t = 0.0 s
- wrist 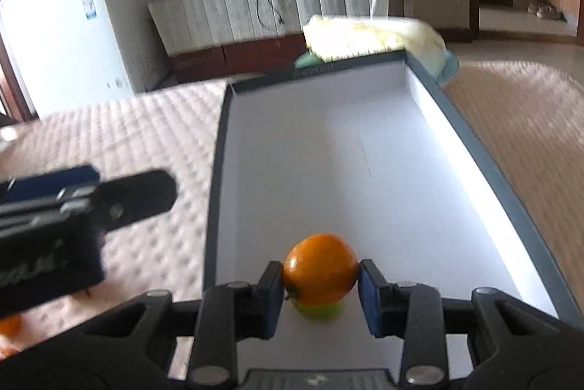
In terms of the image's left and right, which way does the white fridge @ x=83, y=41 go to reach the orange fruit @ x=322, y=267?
right

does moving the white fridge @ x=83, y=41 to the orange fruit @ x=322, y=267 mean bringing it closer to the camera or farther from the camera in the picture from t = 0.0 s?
closer

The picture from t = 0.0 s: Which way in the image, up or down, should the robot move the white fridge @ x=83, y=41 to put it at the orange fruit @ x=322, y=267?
down

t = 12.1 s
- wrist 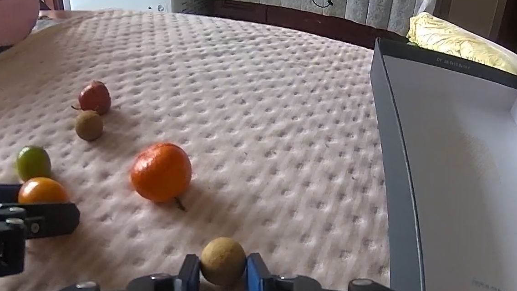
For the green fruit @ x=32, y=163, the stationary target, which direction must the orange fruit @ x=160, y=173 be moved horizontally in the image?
left

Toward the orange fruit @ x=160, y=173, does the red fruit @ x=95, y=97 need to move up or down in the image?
down

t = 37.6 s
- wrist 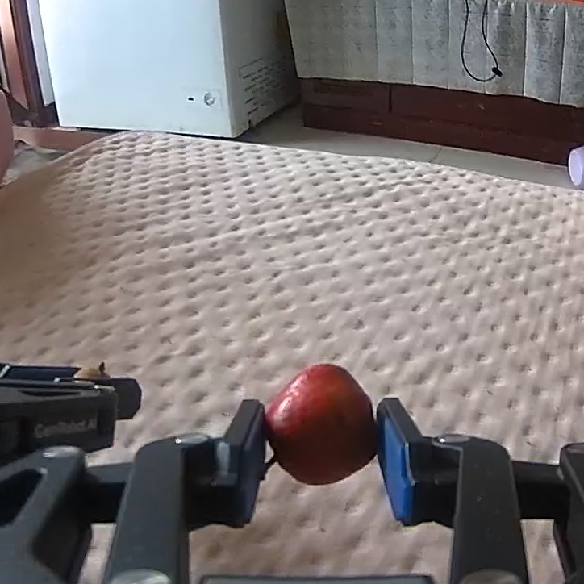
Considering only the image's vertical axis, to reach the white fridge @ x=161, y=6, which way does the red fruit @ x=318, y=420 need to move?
up

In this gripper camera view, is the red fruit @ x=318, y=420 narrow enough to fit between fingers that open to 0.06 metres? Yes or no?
yes

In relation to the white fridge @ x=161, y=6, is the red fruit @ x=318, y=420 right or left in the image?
right

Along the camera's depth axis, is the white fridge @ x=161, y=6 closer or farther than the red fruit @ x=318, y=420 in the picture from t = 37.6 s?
farther

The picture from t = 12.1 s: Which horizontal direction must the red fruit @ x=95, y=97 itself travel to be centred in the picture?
right

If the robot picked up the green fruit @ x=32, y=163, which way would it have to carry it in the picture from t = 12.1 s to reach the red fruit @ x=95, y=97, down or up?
up

